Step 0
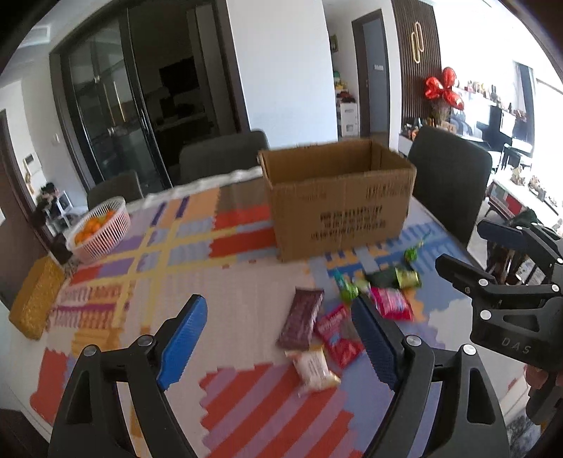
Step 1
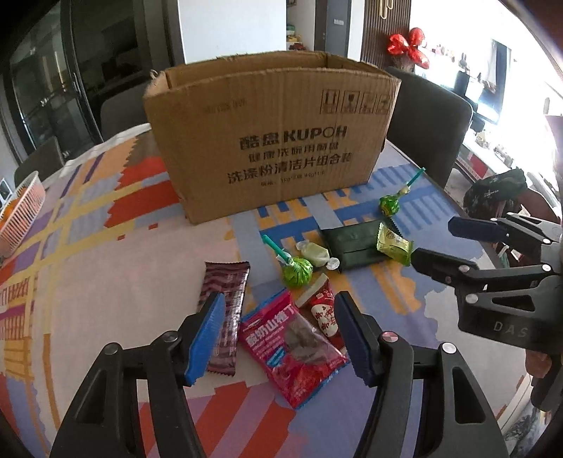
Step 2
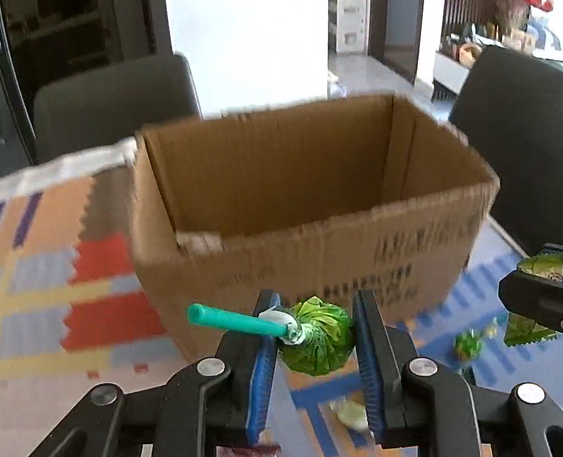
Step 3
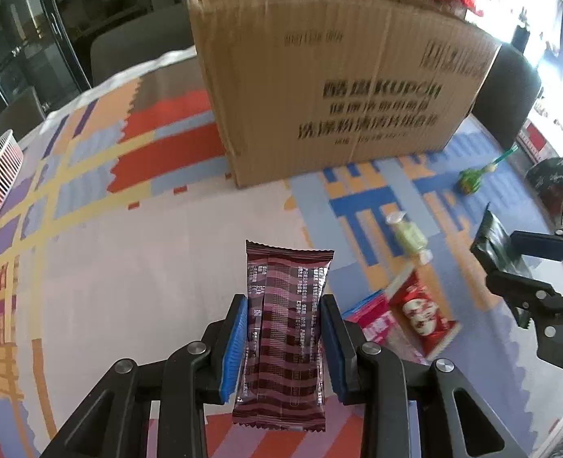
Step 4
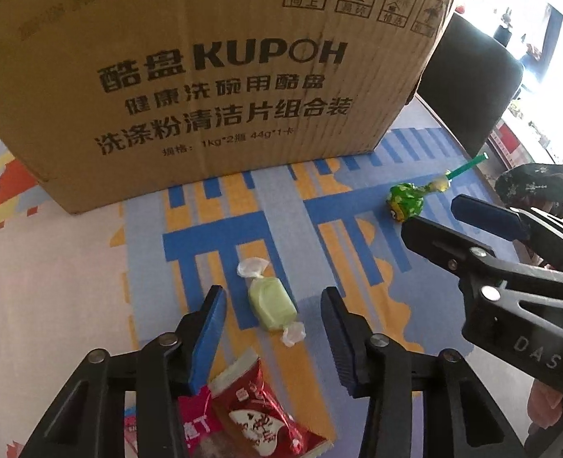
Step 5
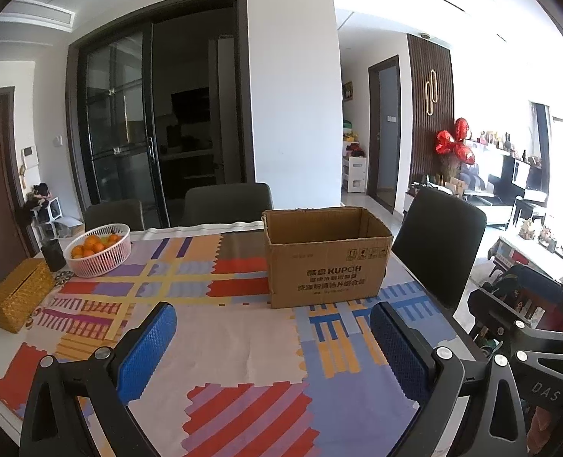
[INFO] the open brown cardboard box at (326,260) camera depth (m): 0.40
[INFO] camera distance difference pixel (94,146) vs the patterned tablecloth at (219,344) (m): 1.05
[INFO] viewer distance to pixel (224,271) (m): 0.57
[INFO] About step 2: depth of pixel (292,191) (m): 0.35
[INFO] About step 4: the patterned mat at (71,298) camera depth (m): 0.11
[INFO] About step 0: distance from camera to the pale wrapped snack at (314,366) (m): 0.21
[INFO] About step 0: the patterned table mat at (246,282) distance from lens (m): 0.35
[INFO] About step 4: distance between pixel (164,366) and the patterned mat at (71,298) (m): 0.10
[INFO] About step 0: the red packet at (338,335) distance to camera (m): 0.25
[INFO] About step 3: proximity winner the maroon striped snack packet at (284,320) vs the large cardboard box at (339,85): maroon striped snack packet
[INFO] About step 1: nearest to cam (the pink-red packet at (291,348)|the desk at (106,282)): pink-red packet
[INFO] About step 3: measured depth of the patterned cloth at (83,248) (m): 0.19
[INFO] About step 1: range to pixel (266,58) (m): 0.21
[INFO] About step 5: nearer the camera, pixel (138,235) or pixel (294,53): pixel (138,235)
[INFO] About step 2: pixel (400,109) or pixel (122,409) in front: pixel (122,409)
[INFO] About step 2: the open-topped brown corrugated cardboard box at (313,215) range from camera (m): 0.38
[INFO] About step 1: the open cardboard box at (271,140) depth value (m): 0.17
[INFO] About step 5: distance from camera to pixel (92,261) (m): 0.50
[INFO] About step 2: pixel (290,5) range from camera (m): 1.15
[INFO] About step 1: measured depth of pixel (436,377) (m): 0.05
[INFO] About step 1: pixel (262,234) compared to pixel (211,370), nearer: pixel (211,370)
